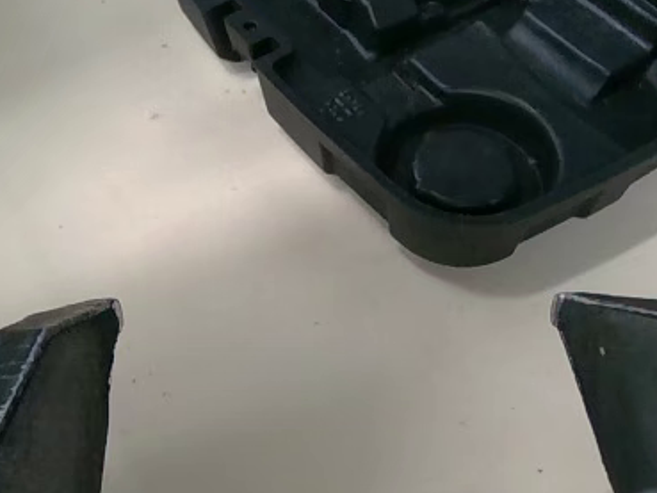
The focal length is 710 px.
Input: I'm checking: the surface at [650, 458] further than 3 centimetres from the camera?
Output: yes
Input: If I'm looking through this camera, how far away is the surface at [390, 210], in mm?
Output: 232 millimetres
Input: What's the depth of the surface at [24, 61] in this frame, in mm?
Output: 299 millimetres
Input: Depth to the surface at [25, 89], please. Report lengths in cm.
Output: 28.9 centimetres
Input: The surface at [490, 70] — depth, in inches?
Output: 10.4 inches
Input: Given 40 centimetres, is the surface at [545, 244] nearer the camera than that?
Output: yes
